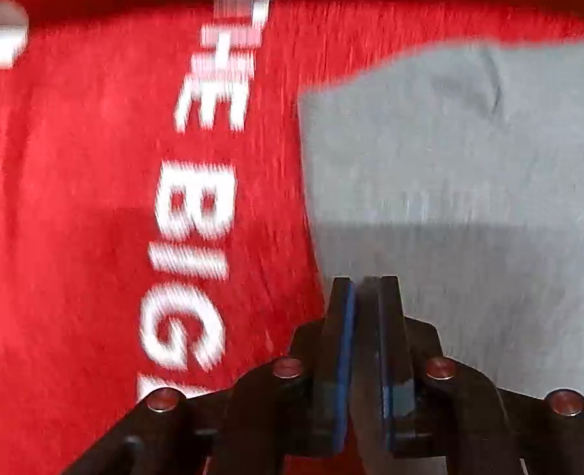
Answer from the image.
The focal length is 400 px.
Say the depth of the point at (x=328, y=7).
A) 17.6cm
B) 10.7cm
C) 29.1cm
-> A
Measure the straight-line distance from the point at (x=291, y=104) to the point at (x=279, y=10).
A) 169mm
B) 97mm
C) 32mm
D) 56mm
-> D
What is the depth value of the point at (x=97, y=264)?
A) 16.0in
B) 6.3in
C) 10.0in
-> B
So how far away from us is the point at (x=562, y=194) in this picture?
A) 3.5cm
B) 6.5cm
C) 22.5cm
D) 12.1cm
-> D
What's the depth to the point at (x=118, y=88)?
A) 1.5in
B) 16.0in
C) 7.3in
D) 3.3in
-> C
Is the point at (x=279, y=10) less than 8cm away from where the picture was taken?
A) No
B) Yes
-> A
